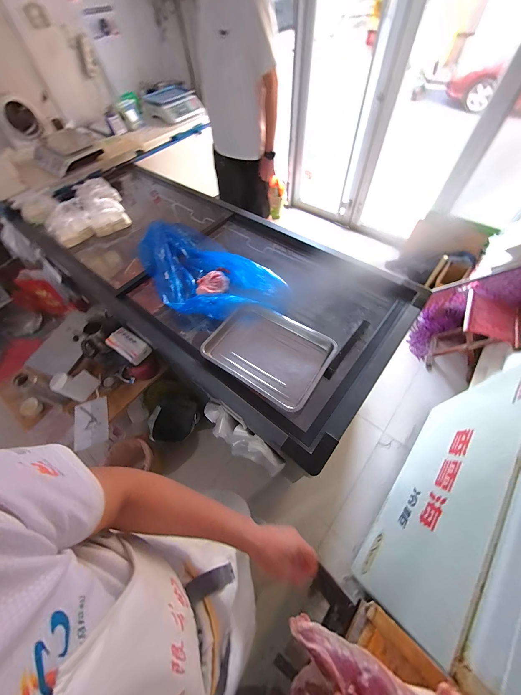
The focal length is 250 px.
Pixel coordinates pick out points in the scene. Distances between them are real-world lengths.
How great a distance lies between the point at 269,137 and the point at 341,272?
102.8cm

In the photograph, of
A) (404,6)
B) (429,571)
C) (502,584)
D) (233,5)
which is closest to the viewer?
(502,584)

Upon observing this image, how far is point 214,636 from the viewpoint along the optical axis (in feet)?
1.285

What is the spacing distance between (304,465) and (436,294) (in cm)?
184.8

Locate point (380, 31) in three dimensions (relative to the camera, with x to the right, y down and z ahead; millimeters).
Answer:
(841, -2216, 1740)

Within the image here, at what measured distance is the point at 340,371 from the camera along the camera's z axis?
0.835m

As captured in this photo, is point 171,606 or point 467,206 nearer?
point 171,606

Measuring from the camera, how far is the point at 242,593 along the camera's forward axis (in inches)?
30.89

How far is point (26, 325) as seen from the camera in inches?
84.07

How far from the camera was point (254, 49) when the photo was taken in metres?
1.177

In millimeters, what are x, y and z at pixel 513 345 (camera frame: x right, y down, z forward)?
(1375, -12, 1348)

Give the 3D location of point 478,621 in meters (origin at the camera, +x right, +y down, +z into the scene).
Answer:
(0.464, 0.583, 0.529)

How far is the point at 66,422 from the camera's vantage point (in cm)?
112.0

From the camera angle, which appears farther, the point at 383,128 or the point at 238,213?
the point at 383,128

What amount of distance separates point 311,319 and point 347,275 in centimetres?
28.3

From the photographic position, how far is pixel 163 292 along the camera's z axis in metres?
1.003

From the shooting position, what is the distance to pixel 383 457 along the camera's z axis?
1567mm

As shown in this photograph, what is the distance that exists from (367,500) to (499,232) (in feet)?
7.049

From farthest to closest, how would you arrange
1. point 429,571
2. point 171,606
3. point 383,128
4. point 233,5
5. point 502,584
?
point 383,128, point 233,5, point 429,571, point 502,584, point 171,606

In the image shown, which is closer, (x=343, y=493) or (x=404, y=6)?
(x=343, y=493)

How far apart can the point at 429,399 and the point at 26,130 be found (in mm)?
3456

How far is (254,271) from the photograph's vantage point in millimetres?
1025

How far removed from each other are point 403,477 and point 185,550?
1339mm
